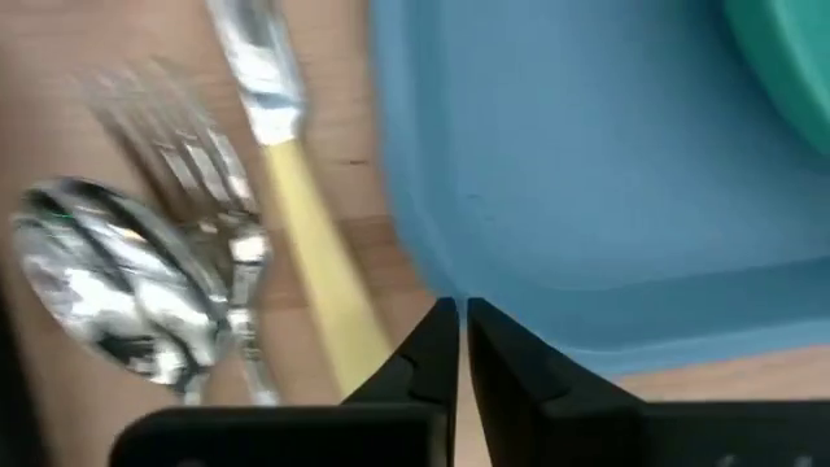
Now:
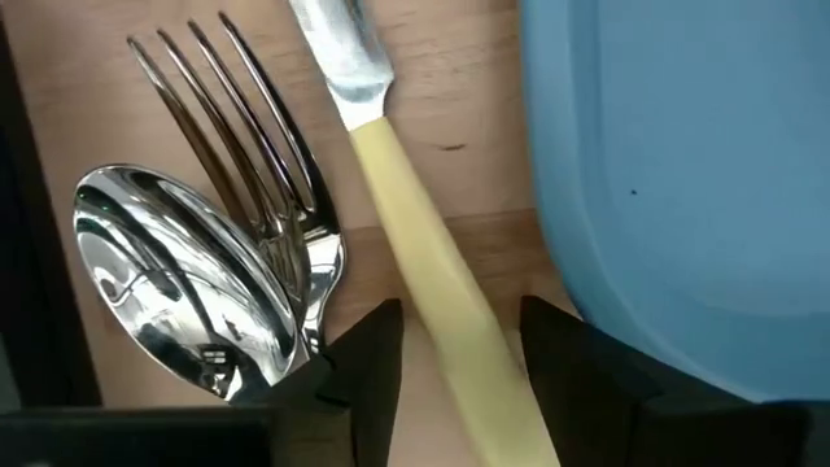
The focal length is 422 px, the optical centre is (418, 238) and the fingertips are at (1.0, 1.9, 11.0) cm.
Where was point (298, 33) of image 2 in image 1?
[227, 68]
